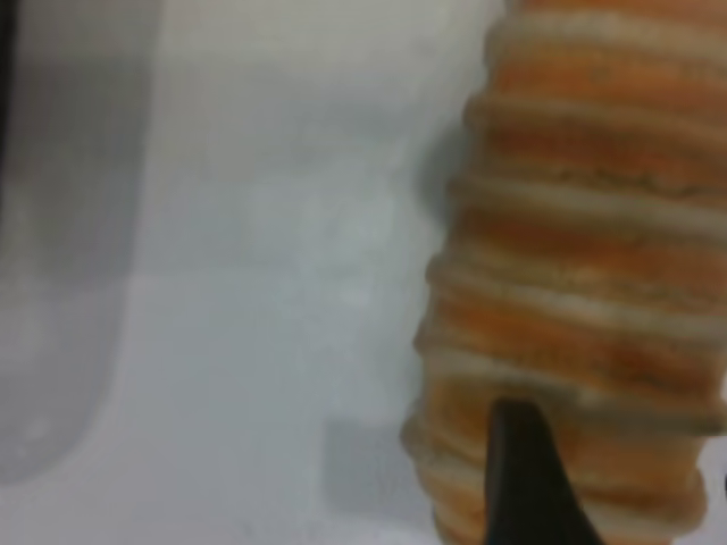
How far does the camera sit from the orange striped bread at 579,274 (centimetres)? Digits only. 12.1
